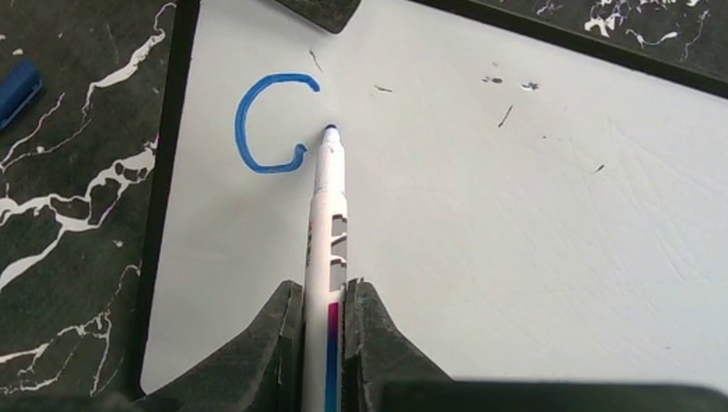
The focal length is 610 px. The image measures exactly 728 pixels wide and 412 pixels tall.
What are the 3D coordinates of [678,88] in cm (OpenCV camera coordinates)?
(9.8, -3.7, 19.0)

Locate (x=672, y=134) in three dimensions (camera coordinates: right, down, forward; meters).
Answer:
(0.102, -0.023, 0.201)

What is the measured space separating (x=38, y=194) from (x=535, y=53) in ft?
0.795

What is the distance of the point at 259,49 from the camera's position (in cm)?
17.2

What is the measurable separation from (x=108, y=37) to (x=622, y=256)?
0.277 meters

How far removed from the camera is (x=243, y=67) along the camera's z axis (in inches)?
6.90

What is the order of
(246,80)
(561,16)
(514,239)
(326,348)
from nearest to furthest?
1. (326,348)
2. (246,80)
3. (514,239)
4. (561,16)

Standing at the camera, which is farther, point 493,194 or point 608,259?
point 608,259

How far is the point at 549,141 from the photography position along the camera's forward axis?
0.200 metres

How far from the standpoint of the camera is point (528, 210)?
0.714ft

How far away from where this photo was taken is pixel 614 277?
0.243 metres

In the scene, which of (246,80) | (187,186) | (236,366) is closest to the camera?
(236,366)

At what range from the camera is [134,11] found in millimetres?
333

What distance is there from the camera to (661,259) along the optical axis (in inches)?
9.37

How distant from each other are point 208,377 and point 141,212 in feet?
0.790

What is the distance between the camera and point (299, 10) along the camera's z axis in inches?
6.16

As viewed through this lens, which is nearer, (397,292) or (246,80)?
(246,80)

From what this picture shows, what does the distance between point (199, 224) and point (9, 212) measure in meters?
0.137

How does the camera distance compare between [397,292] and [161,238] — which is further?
[397,292]

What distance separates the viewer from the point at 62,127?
1.002 ft

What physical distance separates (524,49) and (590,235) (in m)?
0.084

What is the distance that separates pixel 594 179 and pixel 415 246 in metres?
0.067

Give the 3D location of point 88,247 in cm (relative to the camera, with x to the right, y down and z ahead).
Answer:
(-13.6, 2.1, 29.5)
